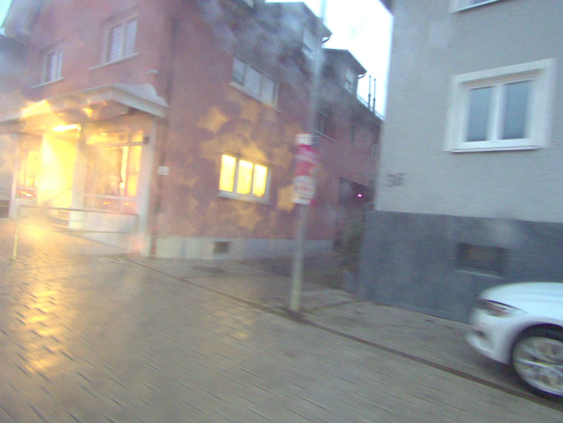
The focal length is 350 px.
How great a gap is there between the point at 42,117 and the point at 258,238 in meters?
7.20

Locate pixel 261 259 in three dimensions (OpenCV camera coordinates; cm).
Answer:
(-66, 158, 1194)

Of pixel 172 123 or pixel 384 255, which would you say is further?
pixel 172 123

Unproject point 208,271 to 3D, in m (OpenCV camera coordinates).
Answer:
(-2.11, 1.69, 10.14)

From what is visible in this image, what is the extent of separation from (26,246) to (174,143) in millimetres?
3963

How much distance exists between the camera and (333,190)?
52.2 feet

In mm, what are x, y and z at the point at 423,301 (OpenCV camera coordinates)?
(2454, 1495, 5881)

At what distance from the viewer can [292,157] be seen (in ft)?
43.2

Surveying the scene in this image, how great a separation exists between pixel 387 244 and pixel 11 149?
18.4 m

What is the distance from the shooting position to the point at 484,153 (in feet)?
18.1

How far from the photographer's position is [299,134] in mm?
5350

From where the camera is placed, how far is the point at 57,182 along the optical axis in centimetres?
1181

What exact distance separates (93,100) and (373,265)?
6.98m

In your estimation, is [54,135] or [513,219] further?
[54,135]

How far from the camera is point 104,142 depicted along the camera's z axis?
10.0m

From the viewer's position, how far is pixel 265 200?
12.2 metres

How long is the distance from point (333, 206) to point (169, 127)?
9136 mm

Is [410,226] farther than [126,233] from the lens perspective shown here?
No

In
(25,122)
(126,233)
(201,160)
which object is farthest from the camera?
(25,122)

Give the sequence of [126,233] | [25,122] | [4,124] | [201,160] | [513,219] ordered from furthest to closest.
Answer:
1. [4,124]
2. [25,122]
3. [201,160]
4. [126,233]
5. [513,219]

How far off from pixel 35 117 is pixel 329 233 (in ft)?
37.8

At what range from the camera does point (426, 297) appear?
5.86m

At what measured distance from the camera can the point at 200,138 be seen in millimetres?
9565
